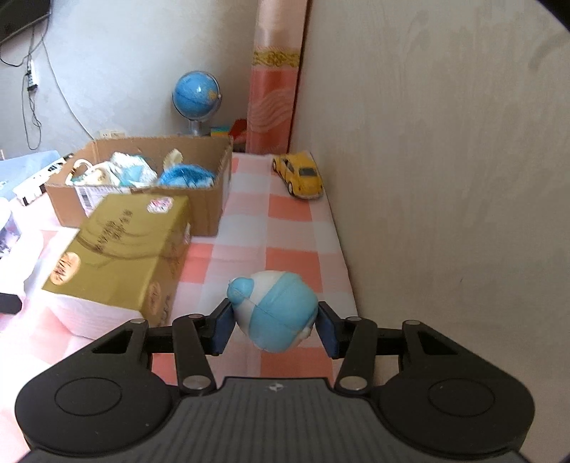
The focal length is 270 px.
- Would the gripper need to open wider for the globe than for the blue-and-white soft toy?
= yes
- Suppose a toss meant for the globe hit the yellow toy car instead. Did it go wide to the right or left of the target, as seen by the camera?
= right
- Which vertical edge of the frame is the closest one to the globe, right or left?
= left
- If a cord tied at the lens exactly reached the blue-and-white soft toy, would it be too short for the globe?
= yes
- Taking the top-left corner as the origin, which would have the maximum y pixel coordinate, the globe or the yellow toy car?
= the yellow toy car
